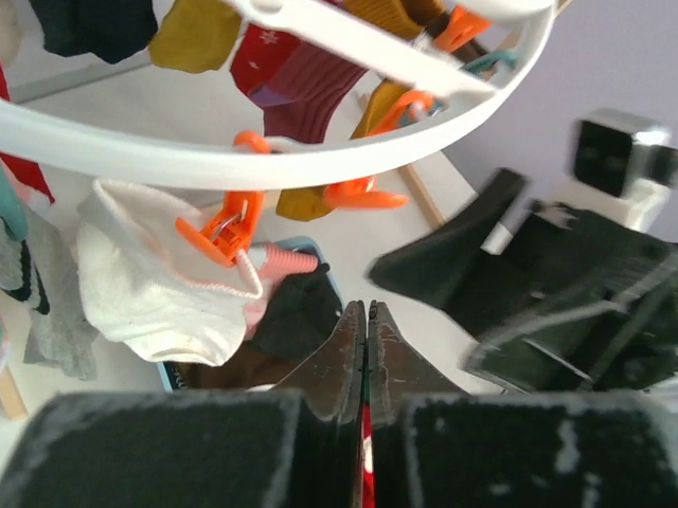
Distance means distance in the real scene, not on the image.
pixel (59,68) distance from pixel (426,368):
68.3cm.
pixel (284,362) distance from pixel (397,237):
32.1cm.
pixel (519,90) distance from pixel (41,395):
77.5cm.
pixel (426,368) depth estimate:
9.0cm.
depth at pixel (616,158):
24.3cm.
nearest to cam (pixel (284,362)|pixel (397,237)):
Pixel (284,362).
depth of pixel (519,90):
74.1cm.
closest to lens, pixel (41,395) or pixel (59,68):
Pixel (41,395).
